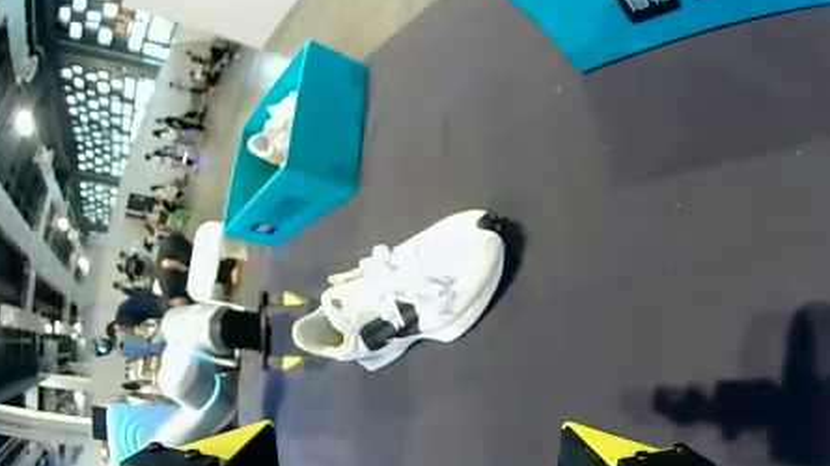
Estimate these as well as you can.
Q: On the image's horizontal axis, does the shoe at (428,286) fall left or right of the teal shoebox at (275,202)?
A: Right.
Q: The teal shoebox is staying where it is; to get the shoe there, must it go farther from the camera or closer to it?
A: Farther.
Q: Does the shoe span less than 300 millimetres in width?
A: Yes.
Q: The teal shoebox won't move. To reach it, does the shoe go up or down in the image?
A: Up.
